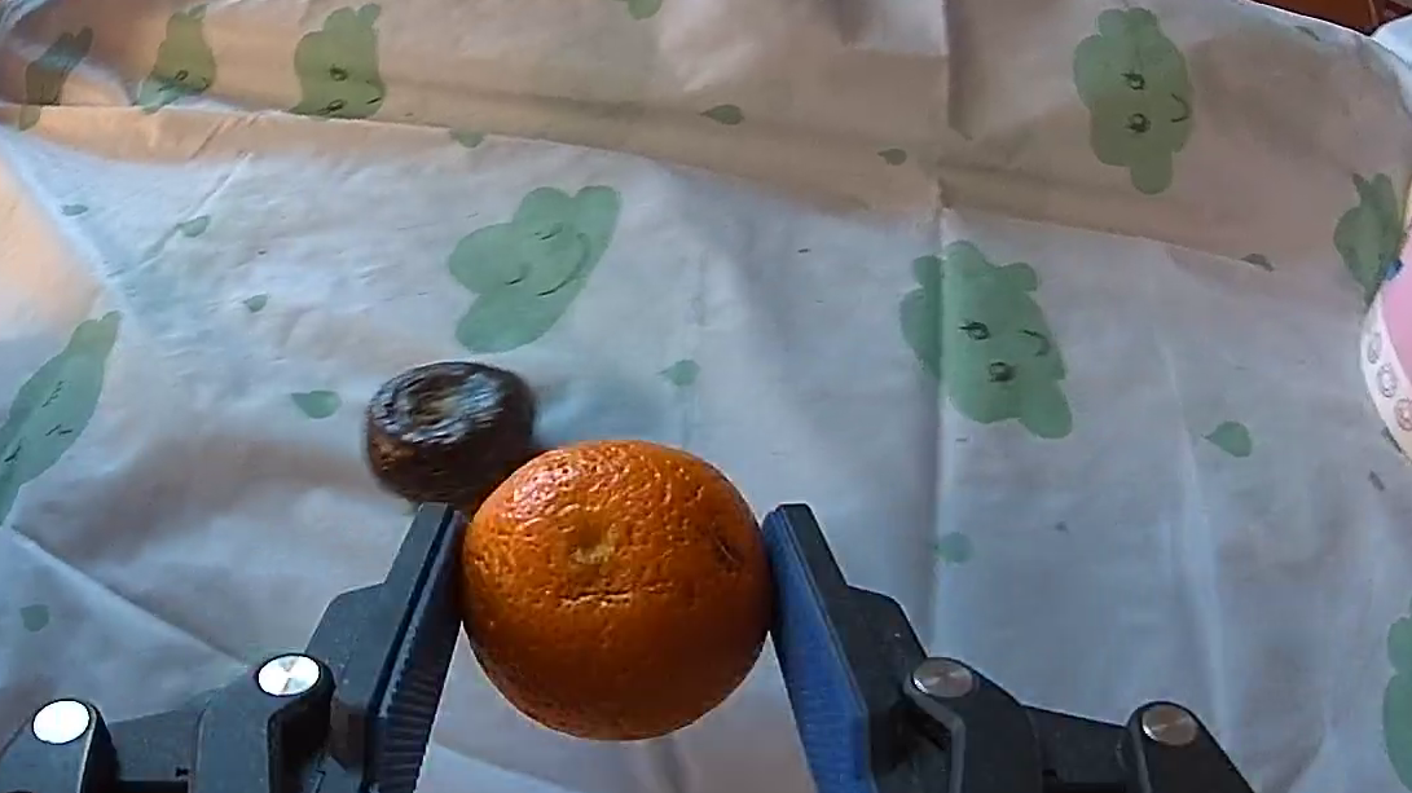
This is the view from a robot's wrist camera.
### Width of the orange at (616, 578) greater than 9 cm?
no

